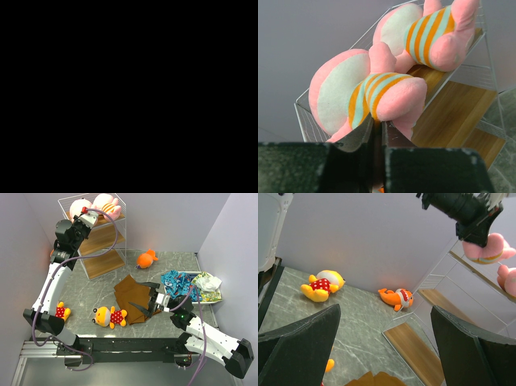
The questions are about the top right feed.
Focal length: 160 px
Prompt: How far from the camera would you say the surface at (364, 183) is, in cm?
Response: ~7.5 centimeters

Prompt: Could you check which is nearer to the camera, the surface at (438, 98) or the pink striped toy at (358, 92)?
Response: the pink striped toy at (358, 92)

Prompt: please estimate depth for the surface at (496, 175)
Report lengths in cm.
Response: ~45.1 centimeters

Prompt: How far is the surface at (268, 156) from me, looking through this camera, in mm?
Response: ~32 millimeters

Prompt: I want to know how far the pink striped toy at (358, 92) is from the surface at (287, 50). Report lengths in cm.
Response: ~32.5 centimeters

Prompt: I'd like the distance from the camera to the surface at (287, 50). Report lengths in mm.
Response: ~375 millimeters

